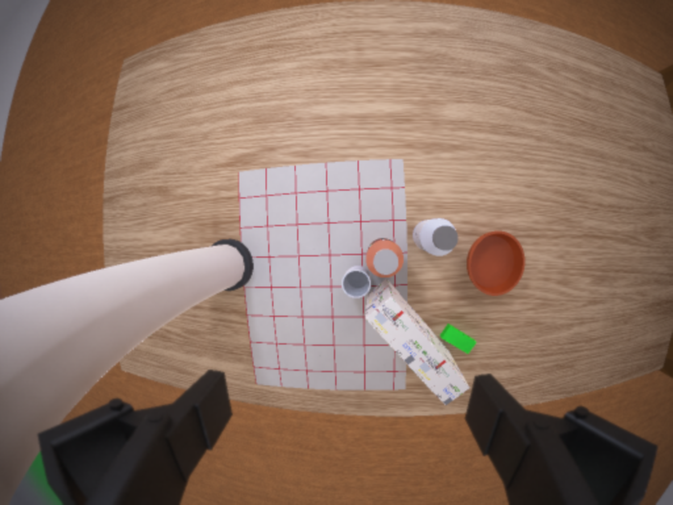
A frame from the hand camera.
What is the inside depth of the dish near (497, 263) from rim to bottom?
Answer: 1.0 inches
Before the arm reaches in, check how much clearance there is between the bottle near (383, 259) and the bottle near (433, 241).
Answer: 1.1 inches
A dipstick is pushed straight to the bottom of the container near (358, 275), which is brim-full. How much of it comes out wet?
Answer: 2.0 inches
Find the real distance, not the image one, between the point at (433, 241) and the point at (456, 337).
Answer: 7.8 inches
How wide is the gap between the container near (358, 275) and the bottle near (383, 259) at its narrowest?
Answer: 0.3 inches
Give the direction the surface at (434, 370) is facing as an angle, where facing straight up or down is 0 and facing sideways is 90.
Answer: 0 degrees
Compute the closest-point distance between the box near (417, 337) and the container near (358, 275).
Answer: 0.4 inches
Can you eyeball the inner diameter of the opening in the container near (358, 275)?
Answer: 1.5 inches
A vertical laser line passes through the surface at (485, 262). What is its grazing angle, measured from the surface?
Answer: 90 degrees
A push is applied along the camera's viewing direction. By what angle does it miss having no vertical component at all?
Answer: 81 degrees
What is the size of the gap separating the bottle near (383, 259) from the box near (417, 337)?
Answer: 0.6 inches
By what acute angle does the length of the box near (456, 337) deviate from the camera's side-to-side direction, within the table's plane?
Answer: 31 degrees
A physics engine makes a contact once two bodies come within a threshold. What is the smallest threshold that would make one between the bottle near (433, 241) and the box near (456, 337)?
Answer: 5.0 inches
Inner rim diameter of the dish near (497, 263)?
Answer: 3.7 inches
